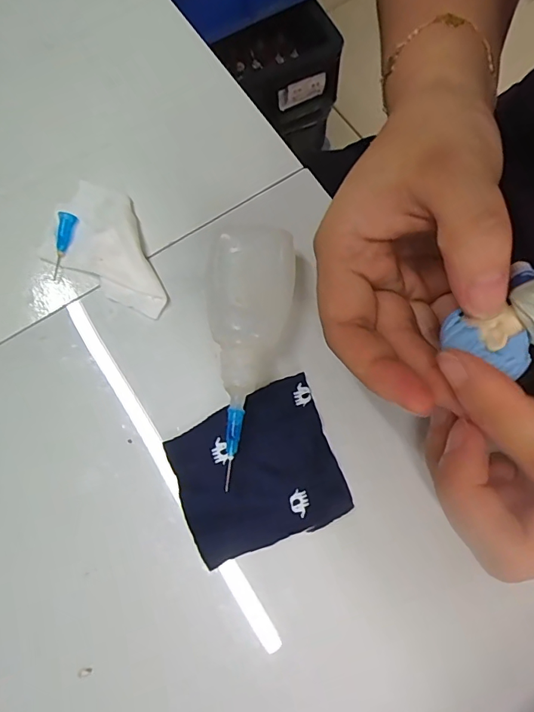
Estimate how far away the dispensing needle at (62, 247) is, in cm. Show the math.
Edges: (61, 210), (55, 280)
True size ≈ 3.1 cm
Size in the image = √((61 - 55)² + (280 - 210)²) = 70 px
Focal length ≈ 470 px
Distance from the camera = focal length · true size / size in the image = 470 · 3.1 / 70 = 20.8 cm
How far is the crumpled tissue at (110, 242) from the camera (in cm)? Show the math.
Edges: (85, 182), (131, 308)
True size ≈ 5.9 cm
Size in the image = √((131 - 85)² + (308 - 182)²) = 134 px
Distance from the camera = focal length · true size / size in the image = 470 · 5.9 / 134 = 20.7 cm
